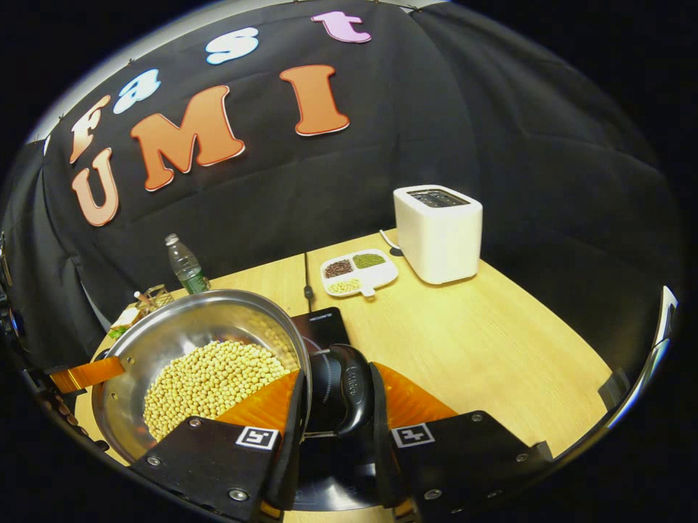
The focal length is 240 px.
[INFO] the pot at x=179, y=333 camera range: 21.3 centimeters
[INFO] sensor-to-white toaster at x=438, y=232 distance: 32.7 centimeters
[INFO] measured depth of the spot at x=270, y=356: 20.1 centimeters
